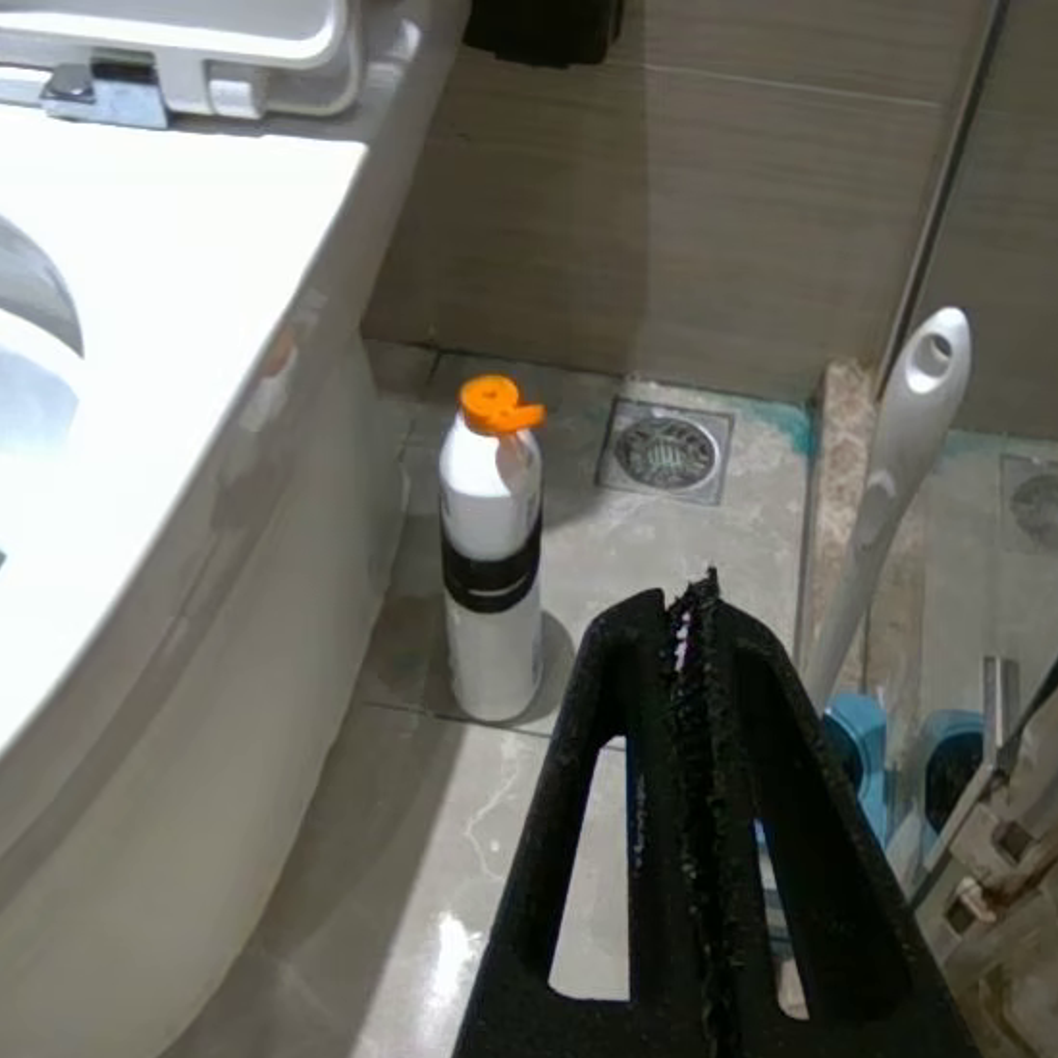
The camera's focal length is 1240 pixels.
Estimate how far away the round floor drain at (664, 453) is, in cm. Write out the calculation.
True span ≈ 7.6 cm
Edge pixels: (615, 453), (715, 453)
Span in pixels = 715 - 615 = 100 px
Depth = focal length · true span / span in pixels = 1240 · 7.6 / 100 = 94.2 cm
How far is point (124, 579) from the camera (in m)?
0.400
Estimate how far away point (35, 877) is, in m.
0.430
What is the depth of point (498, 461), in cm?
62.9
